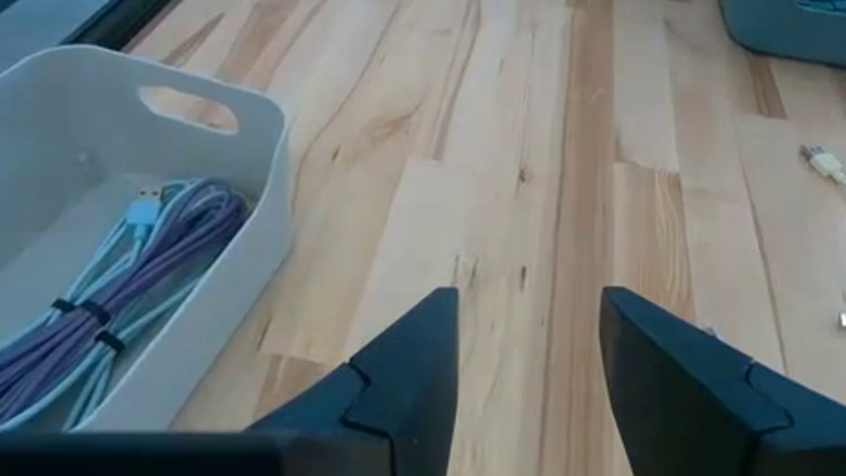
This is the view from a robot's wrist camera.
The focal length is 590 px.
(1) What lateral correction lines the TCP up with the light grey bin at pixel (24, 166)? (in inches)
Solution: Left 9.4 inches
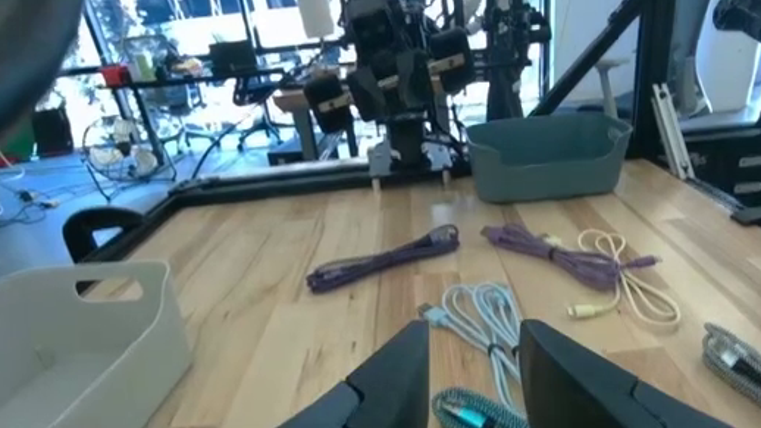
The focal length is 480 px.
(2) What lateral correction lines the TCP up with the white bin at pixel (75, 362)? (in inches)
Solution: Left 12.1 inches
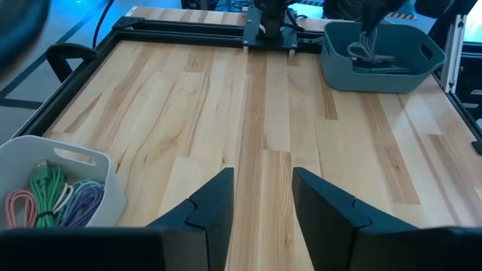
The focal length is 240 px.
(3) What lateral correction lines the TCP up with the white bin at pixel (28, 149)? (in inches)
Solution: Left 10.9 inches
